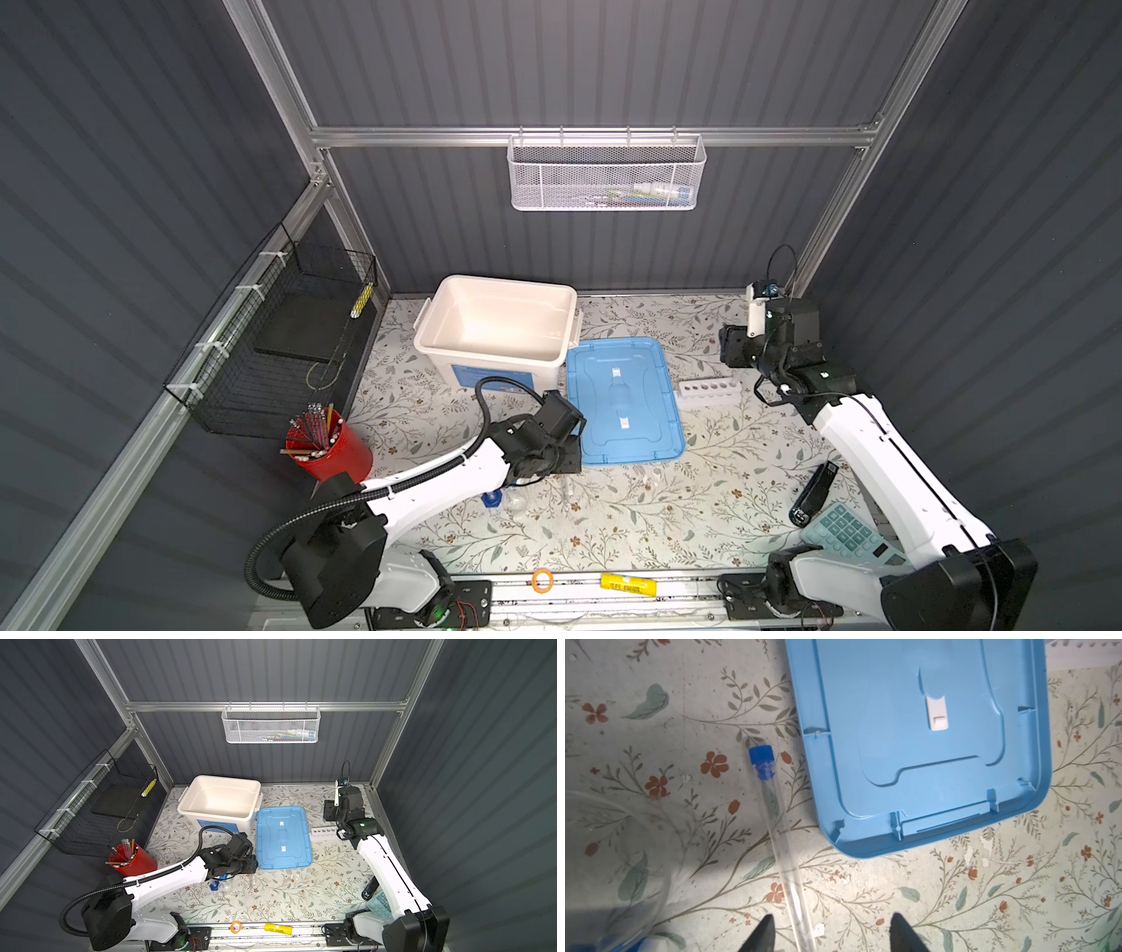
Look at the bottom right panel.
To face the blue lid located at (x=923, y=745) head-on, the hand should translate 8.1 centimeters to the right and 4.6 centimeters up.
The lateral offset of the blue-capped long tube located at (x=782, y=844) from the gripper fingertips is 3.5 centimeters to the left.
